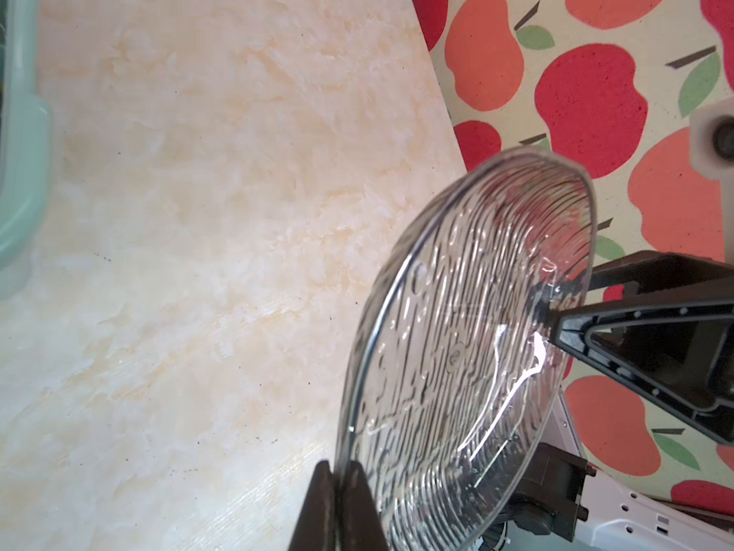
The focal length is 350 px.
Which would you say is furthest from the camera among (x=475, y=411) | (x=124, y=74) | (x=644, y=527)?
(x=644, y=527)

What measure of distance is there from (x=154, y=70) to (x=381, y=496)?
0.417 m

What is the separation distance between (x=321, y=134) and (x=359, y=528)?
46.4cm

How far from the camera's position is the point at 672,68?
1.657 ft

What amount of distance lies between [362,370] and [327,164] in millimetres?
411

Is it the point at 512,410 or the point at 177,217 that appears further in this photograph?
the point at 177,217

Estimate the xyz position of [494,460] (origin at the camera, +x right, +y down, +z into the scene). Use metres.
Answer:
(0.061, 0.085, 0.180)

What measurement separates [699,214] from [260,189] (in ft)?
1.952

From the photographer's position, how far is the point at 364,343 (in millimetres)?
93

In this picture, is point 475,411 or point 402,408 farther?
point 475,411

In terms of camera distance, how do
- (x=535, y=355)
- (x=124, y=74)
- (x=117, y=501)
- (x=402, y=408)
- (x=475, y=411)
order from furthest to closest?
(x=124, y=74)
(x=117, y=501)
(x=535, y=355)
(x=475, y=411)
(x=402, y=408)

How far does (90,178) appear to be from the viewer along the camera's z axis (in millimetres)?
295

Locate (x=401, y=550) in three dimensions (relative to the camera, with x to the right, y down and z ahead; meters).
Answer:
(0.012, 0.095, 0.132)

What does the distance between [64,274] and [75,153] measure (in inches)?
4.07

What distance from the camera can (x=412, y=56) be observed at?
2.083 feet

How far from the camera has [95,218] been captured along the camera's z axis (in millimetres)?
293

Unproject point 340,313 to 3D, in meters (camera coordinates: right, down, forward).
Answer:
(-0.035, 0.044, 0.440)

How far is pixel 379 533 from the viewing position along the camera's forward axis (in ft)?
0.224

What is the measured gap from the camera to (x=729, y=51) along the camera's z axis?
18.45 inches

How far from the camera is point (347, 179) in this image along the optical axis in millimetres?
486

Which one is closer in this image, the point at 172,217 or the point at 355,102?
the point at 172,217

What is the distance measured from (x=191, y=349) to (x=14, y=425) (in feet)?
0.428

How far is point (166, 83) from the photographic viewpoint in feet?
1.159
